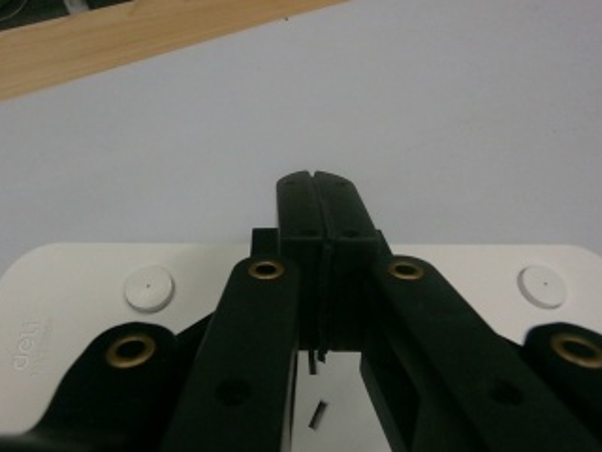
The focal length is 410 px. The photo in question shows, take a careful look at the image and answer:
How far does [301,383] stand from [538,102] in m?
0.226

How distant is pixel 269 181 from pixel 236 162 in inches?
0.79

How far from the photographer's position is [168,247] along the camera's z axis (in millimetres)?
131

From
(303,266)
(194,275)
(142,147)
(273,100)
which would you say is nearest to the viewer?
(303,266)

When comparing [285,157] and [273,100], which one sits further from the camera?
[273,100]

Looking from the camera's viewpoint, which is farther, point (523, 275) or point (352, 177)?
point (352, 177)

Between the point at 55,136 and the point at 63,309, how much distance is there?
117mm

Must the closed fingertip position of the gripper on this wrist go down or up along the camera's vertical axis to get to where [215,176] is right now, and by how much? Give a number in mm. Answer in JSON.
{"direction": "up", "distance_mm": 26}

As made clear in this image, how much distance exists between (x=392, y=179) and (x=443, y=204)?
0.026 metres

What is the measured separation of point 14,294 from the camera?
11.8 cm

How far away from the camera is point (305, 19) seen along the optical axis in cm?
27.4

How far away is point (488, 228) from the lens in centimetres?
19.1

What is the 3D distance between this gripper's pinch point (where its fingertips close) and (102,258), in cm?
7.0

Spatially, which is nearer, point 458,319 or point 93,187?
point 458,319

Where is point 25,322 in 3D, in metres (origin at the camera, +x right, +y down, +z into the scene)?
(-0.079, 0.028, 0.114)

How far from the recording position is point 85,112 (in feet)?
0.677

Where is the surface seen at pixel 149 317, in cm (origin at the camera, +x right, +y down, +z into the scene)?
(-4.5, 2.7, 11.8)

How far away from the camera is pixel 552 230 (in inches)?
7.62

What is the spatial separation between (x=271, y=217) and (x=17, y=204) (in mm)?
112

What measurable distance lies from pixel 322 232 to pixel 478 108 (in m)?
0.194

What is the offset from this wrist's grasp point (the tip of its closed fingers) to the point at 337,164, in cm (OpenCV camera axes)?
(1.3, -3.2, 9.2)

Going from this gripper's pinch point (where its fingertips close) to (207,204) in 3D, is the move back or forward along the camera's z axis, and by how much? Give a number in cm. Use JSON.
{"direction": "forward", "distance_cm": 7.2}

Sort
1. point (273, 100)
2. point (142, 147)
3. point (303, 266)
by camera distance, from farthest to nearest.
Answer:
point (273, 100), point (142, 147), point (303, 266)

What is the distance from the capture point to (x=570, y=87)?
10.12 inches

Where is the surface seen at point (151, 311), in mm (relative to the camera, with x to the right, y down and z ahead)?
(-44, 25, 119)

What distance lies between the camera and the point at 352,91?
9.34 inches

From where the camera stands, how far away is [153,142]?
0.660 ft
